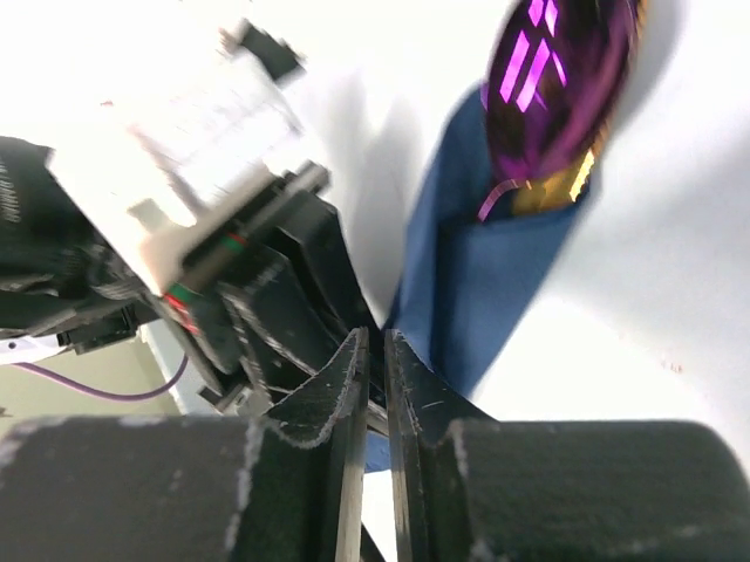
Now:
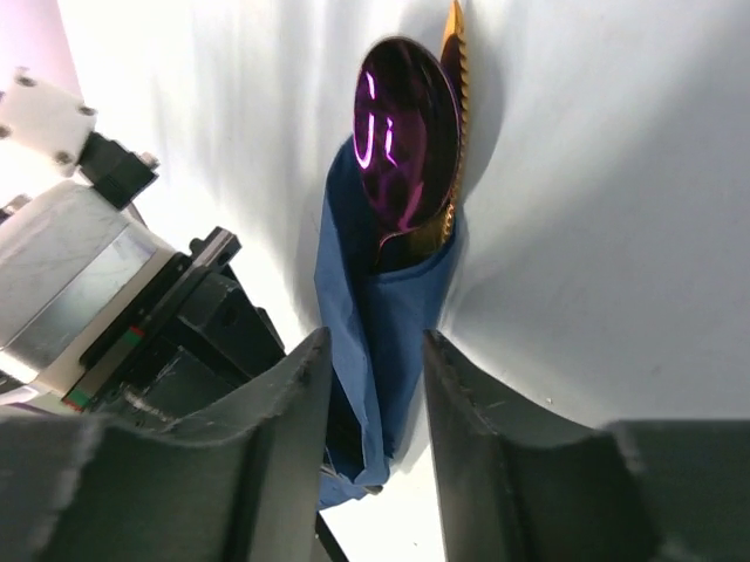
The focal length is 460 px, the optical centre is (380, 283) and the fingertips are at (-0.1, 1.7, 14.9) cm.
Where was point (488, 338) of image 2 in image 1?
[606, 300]
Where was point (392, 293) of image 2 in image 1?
[487, 249]
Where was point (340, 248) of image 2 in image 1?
[434, 202]
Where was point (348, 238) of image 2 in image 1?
[448, 191]
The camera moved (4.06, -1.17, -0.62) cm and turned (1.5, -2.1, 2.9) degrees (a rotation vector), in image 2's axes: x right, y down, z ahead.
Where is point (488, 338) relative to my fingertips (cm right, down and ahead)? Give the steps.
Match in image 1: (606, 300)
Lens distortion: small
Without the rotation = (606, 300) rotated by (-1.5, 2.1, -2.9) degrees = (628, 300)
Disparity in x = 628 - 488 = 140 px
Pixels from centre = 628 - 380 = 248 px
Depth = (focal length * move right - pixels from centre * move ahead) / disparity = (460 * 4.06 - 248 * (-0.62)) / 140 = (1867.6 - (-153.76)) / 140 = 2021.36 / 140 = 14.4 cm
Right of the camera = (x - centre x) * depth / focal length = (488 - 380) * 14.4 / 460 = 3.4 cm
Down from the camera = (y - centre y) * depth / focal length = (338 - 283) * 14.4 / 460 = 1.7 cm
From the fingertips = (right, down, depth) - fingertips = (3.4, 1.7, 14.4) - (-0.1, 1.7, 14.9) = (3.5, 0.0, -0.5) cm
Is that point where the fingertips would close? maybe
